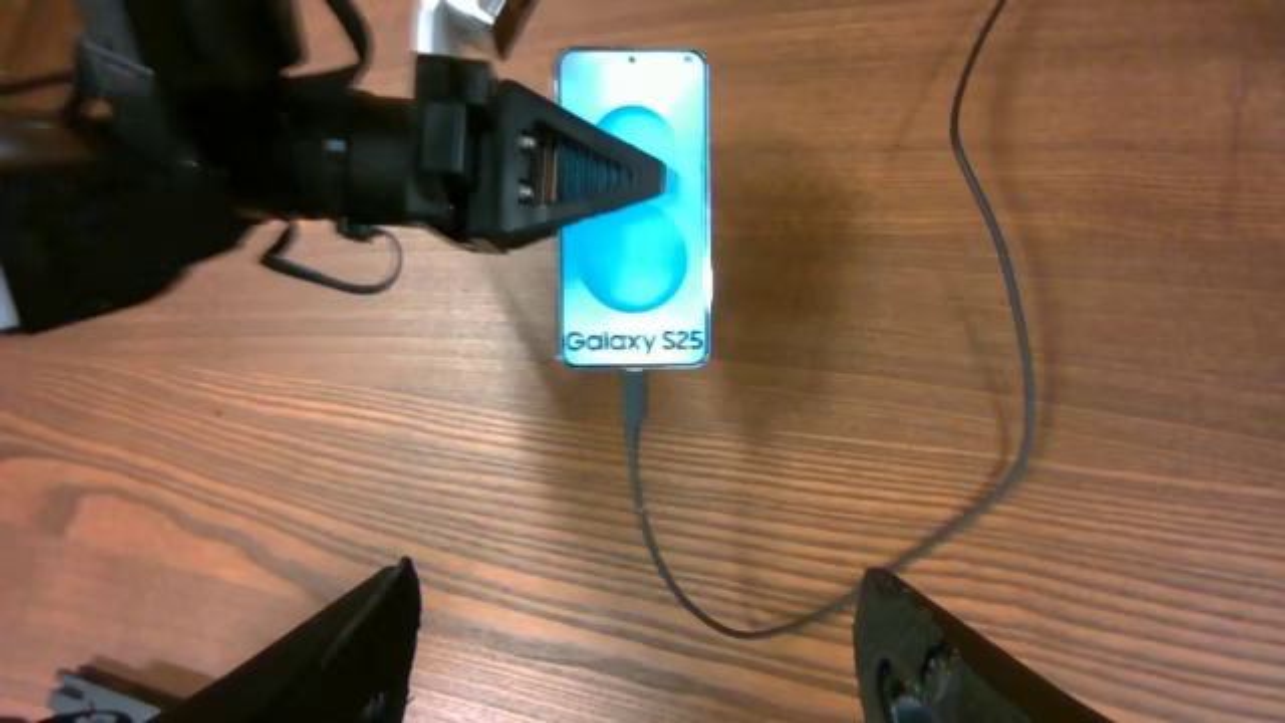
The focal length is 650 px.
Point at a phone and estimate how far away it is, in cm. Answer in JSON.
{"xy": [635, 264], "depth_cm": 28.8}
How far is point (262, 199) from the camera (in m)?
0.269
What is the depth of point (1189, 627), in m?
0.284
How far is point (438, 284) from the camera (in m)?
0.461
